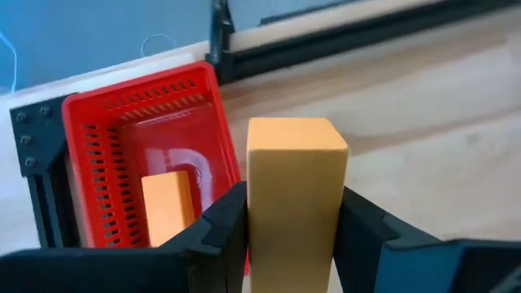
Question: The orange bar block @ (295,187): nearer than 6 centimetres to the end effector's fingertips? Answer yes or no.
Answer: yes

